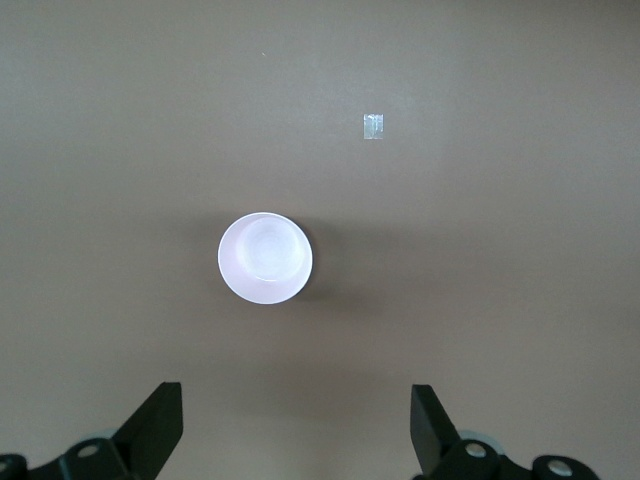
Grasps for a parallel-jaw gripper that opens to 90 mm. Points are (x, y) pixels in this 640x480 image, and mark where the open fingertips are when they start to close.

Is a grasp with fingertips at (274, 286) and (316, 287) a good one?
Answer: No

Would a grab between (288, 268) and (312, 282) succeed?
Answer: Yes

